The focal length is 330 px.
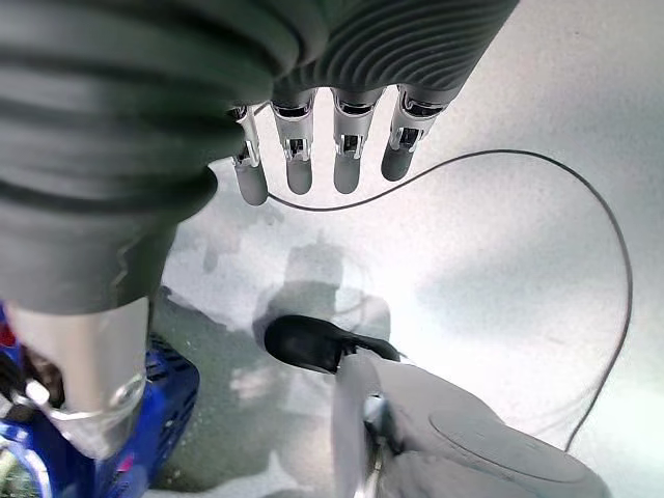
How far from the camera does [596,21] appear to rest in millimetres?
564

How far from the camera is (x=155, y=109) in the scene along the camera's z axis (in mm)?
39

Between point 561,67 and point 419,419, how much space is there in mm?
653

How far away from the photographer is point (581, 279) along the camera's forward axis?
1.712 feet

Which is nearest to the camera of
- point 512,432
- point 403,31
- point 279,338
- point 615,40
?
point 403,31

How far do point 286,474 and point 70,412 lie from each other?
1.705 ft

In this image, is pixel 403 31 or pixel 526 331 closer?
pixel 403 31

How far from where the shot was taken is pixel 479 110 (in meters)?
0.546

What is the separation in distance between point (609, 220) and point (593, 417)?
309 mm

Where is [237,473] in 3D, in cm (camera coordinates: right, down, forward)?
(-11.7, 31.1, 49.2)

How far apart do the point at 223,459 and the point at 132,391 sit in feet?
1.647

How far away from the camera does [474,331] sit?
1.680 ft

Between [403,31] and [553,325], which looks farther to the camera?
[553,325]

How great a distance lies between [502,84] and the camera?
550 millimetres

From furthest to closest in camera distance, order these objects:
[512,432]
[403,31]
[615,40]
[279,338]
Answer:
[615,40] > [279,338] > [512,432] > [403,31]

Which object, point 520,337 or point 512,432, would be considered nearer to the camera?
point 512,432

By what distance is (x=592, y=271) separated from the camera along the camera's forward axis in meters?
0.523

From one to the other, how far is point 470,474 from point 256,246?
0.428m

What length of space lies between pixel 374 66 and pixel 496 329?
536 millimetres

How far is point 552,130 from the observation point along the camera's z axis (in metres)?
0.542

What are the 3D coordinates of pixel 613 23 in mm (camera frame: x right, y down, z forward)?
(514, -415, 563)

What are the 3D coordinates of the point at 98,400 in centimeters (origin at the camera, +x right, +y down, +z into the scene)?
(-4.4, 2.7, 6.6)

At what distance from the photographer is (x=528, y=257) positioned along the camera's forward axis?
52.4 centimetres
